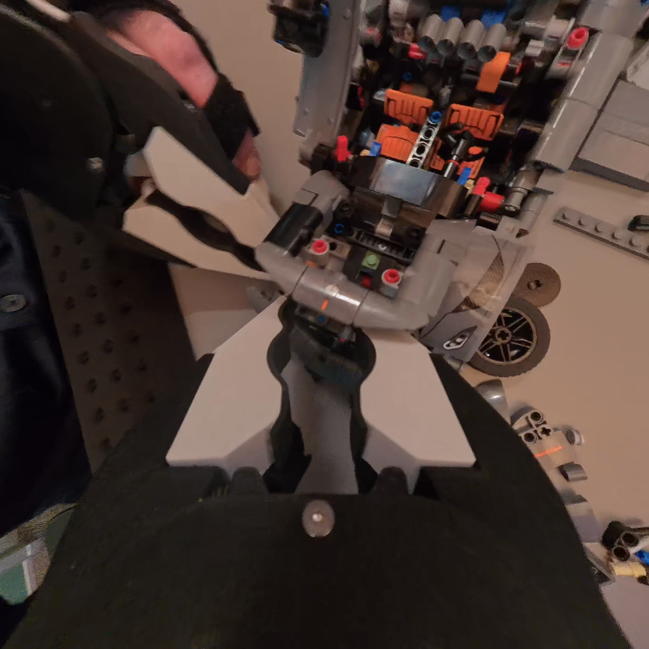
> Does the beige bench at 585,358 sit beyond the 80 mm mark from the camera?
yes
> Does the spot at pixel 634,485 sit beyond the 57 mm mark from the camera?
yes
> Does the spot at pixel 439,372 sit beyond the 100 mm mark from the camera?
no
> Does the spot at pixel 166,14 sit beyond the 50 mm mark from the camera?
yes
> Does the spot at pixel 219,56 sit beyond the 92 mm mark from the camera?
yes
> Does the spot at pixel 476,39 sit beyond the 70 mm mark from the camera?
yes
